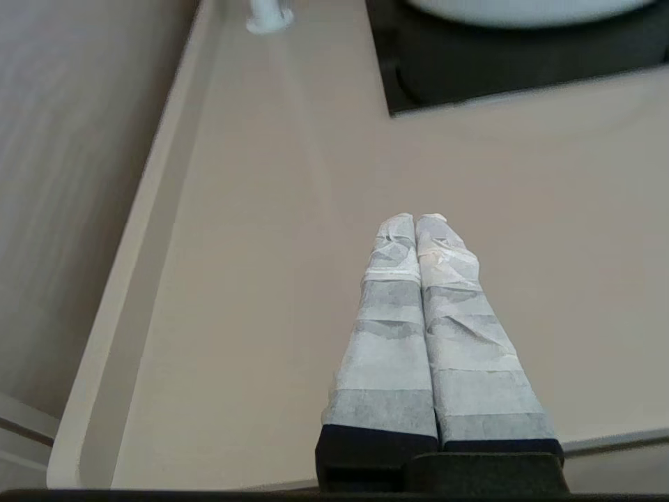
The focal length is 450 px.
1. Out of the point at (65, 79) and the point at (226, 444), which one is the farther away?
the point at (65, 79)
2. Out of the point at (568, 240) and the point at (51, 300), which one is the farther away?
the point at (51, 300)
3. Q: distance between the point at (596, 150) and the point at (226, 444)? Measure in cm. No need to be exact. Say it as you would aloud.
thirty-one centimetres
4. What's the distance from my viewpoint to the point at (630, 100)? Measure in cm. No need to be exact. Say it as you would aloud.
thirty-four centimetres
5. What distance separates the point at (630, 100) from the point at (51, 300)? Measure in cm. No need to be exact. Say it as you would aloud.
forty-five centimetres
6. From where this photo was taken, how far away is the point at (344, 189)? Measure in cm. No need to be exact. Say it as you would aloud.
thirty-four centimetres
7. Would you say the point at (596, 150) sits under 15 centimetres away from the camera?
no
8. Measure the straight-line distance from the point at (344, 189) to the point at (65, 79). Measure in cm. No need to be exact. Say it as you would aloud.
twenty-four centimetres
